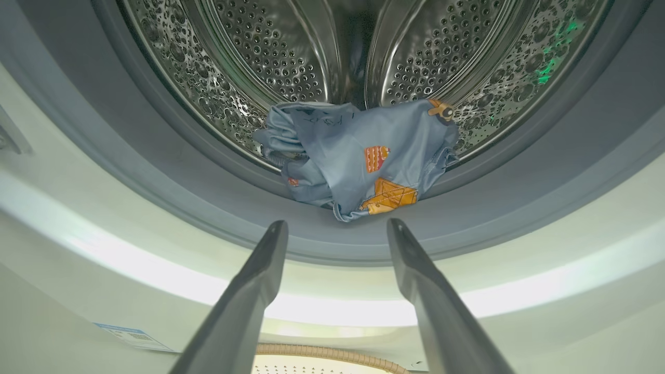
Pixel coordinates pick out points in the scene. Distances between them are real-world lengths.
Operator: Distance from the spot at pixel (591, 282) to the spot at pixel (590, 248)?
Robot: 3.4 cm
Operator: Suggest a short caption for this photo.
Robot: Gripper reaching for laundry in a washer
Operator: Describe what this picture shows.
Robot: A gripper with two grey fingers is in front of an open front-loading washing machine, where a blue-grey cloth with orange and red designs lies at the opening.
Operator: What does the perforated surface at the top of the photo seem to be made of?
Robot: It seems to be made of shiny metal, probably stainless steel.
